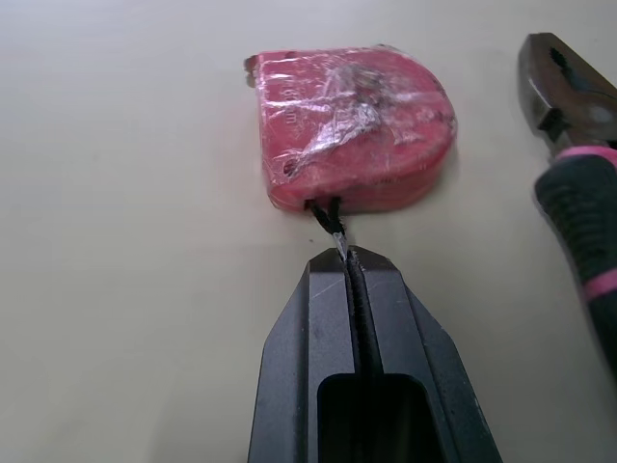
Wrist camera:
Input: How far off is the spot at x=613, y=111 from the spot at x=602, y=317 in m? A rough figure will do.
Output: 0.07 m
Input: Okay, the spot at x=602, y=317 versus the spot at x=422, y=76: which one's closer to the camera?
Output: the spot at x=602, y=317
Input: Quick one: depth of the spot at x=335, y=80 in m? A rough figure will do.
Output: 0.12 m
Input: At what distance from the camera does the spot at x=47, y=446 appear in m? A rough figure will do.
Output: 0.08 m
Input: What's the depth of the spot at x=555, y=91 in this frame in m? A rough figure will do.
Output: 0.12 m
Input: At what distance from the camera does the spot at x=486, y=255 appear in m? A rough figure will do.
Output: 0.10 m
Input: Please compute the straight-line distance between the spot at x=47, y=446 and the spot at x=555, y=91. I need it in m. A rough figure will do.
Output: 0.16 m
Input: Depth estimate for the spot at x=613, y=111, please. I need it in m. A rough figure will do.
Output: 0.11 m
